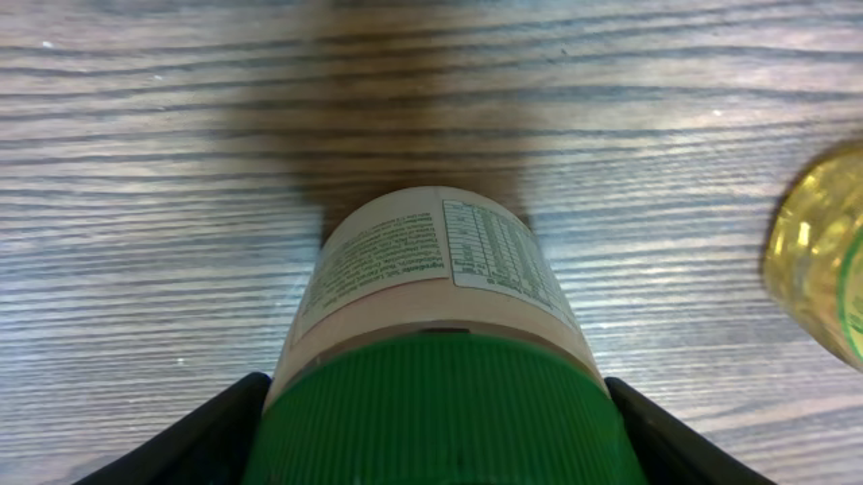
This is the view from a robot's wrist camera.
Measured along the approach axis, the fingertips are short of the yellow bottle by 0.034 m.
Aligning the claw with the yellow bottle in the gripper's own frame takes 0.105 m right and 0.017 m up.
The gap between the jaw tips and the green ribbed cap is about 0.037 m.
